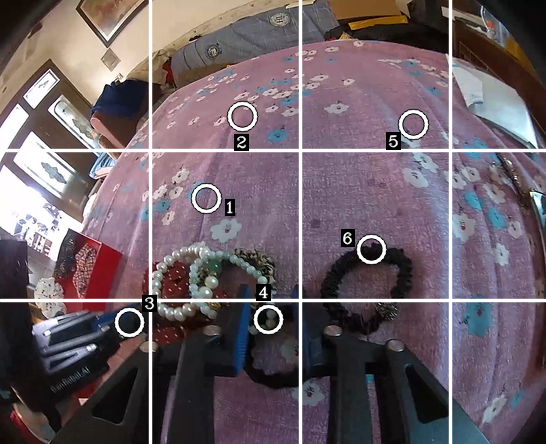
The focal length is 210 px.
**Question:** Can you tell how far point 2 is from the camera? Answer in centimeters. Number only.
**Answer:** 25.1

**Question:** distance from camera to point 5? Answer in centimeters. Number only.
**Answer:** 15.1

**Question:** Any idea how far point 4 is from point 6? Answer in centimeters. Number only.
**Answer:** 7.8

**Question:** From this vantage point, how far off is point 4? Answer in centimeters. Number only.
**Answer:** 12.1

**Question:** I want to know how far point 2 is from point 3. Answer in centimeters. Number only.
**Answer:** 27.0

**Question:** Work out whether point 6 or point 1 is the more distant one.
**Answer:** point 1

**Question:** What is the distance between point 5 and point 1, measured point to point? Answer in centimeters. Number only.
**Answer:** 22.5

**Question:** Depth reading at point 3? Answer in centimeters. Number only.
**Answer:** 12.3

